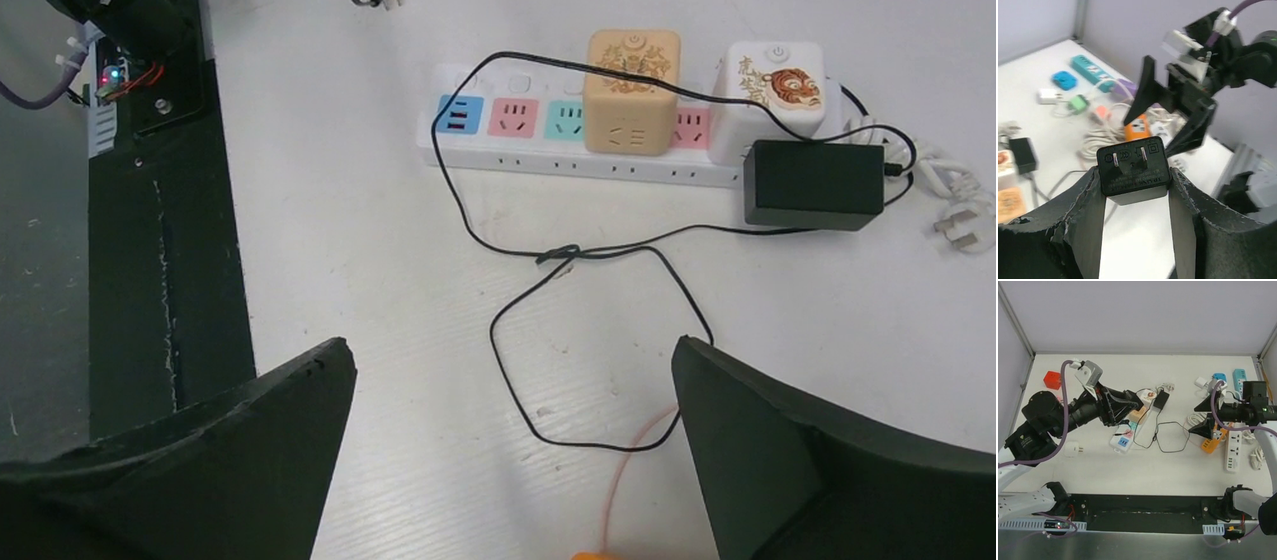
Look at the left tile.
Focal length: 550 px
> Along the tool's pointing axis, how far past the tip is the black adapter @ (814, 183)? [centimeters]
16.9 centimeters.
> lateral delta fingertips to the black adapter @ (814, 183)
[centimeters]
Right by 17.5 centimeters.
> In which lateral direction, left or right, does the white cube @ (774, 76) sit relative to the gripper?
Right.
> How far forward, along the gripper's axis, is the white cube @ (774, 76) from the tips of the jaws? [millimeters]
216 millimeters.
